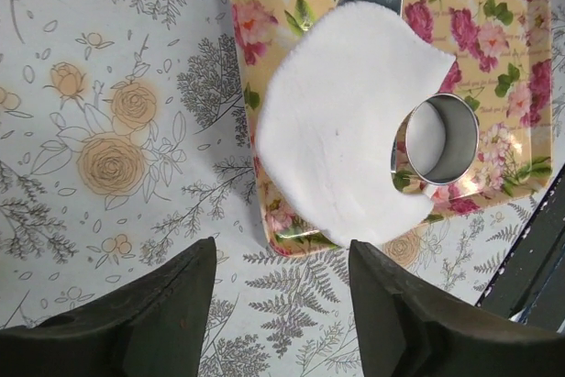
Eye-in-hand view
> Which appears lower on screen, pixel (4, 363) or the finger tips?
pixel (4, 363)
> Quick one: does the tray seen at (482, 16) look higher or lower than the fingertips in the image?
higher
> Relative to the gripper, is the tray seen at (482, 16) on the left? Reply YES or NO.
NO
